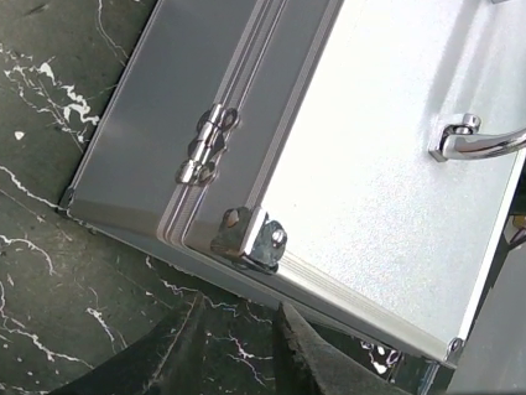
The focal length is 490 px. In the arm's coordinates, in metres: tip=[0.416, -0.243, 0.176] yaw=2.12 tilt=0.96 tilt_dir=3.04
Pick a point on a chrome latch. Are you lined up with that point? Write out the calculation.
Chrome latch: at (197, 171)
Going straight down, the gripper lands at: (55, 249)
Gap right in the image ≈ 0.008 m
Gap up in the image ≈ 0.042 m
Image right, in the arm's axes = (cos(yaw), sin(yaw)) = (cos(2.12), sin(2.12)) = (-0.522, 0.853)
Image up, in the arm's axes = (-sin(yaw), cos(yaw)) = (-0.853, -0.522)
Move = gap right × image right + gap up × image up = 0.008 × (-0.522, 0.853) + 0.042 × (-0.853, -0.522) = (-0.040, -0.015) m
Target = tip + move = (0.416, -0.243) + (-0.040, -0.015) = (0.376, -0.258) m
Distance to move = √((-0.040)² + (-0.015)²) = 0.043 m
Lined up (within 0.02 m)? 0.043 ≥ 0.02, so no
